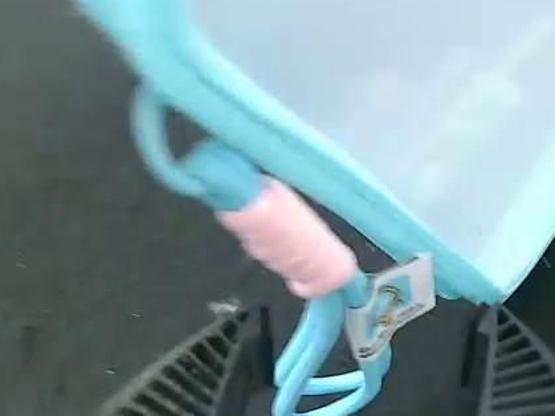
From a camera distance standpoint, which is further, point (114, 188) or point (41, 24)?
point (41, 24)

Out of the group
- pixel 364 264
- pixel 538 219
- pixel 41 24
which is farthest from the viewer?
pixel 41 24

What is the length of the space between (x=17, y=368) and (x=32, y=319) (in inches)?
1.06

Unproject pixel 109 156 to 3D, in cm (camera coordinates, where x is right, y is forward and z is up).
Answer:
(-10.4, 38.0, 3.1)

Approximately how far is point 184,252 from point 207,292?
0.098 ft

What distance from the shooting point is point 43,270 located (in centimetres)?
34.7

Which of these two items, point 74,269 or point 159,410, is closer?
point 159,410

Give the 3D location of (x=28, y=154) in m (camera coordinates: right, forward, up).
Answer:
(-0.165, 0.411, 0.035)

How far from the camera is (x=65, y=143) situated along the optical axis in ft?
1.321

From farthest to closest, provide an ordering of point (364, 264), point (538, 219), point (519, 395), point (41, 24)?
point (41, 24) > point (364, 264) > point (538, 219) > point (519, 395)

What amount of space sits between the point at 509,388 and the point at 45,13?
499 millimetres

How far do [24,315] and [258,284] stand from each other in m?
0.138

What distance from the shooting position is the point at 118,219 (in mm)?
348

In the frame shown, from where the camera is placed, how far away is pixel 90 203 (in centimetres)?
36.3

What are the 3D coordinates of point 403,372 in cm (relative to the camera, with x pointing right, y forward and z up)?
(5.1, 23.9, -6.7)

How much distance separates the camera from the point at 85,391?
292mm

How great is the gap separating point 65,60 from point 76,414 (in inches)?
10.77

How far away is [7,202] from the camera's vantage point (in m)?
0.393

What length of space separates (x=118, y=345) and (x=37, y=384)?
46mm

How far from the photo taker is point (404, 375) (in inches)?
9.40

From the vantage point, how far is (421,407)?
23.0 centimetres

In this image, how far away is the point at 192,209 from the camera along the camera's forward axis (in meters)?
0.331
